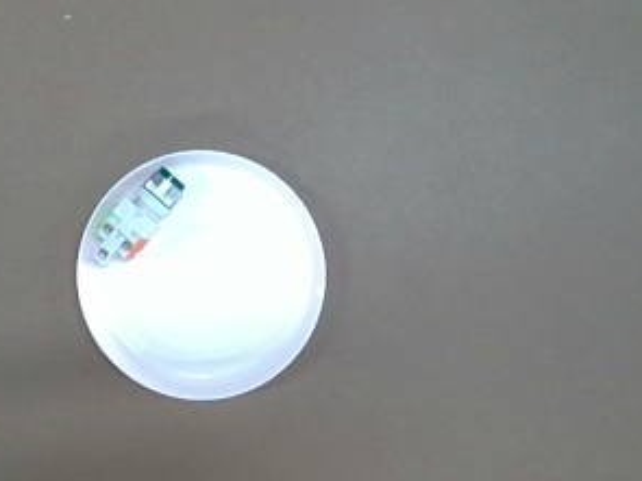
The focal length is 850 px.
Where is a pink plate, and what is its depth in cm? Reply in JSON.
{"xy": [203, 275], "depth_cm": 63.8}
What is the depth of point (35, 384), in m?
0.66
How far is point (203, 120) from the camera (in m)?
0.63
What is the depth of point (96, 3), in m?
0.62
